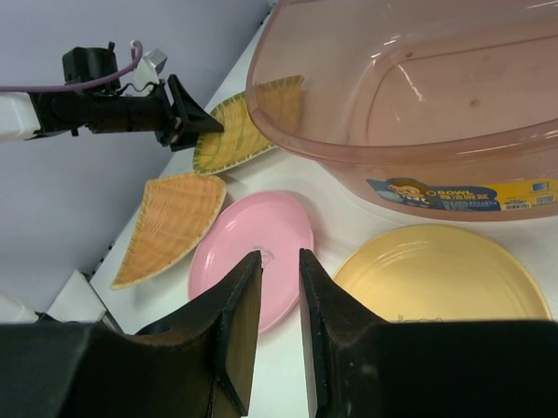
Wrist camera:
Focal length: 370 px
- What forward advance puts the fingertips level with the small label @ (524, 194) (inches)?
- 3.9 in
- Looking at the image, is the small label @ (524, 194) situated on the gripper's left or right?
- right
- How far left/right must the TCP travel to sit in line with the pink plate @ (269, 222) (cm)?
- left by 2.6 cm
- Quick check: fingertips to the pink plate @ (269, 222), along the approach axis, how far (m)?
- 0.226 m
